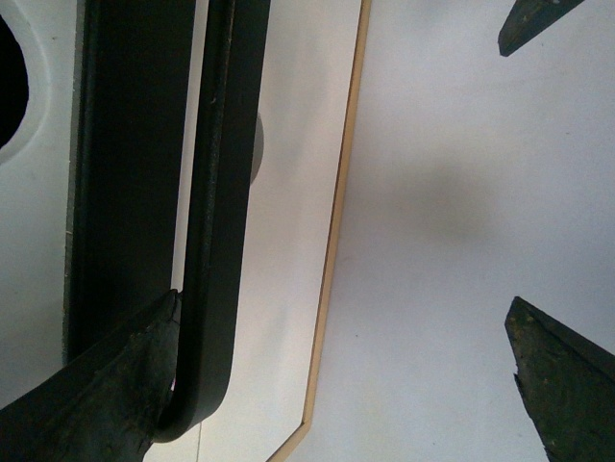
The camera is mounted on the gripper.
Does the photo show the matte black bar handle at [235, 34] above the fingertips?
Yes
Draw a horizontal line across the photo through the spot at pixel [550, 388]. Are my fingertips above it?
Yes
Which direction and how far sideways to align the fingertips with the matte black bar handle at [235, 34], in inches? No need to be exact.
Left: 1 in
